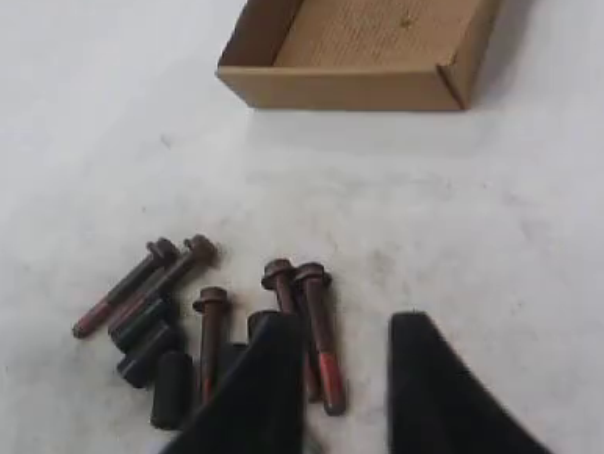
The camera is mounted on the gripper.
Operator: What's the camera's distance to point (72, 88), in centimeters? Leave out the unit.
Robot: 60.6
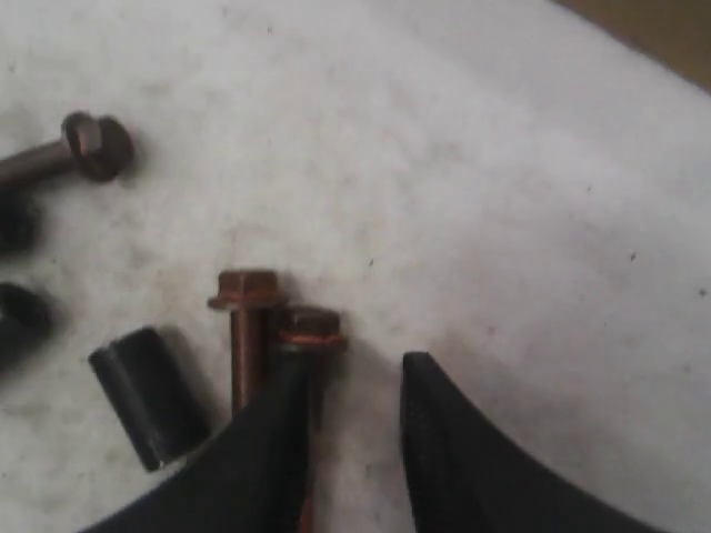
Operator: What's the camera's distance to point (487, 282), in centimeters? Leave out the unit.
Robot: 14.5
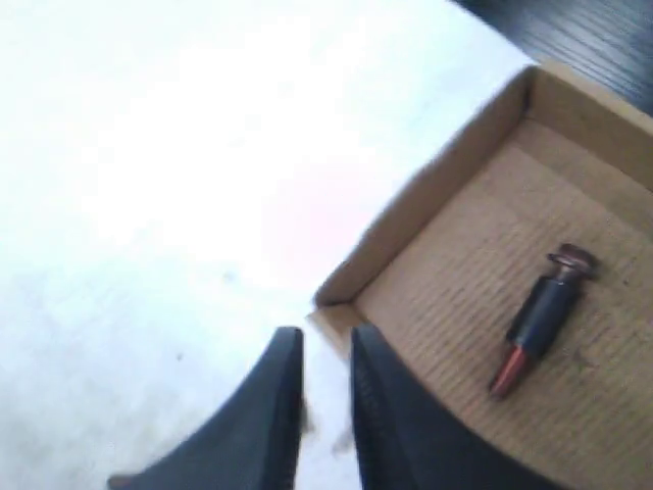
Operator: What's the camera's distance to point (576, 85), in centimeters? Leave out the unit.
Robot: 21.3
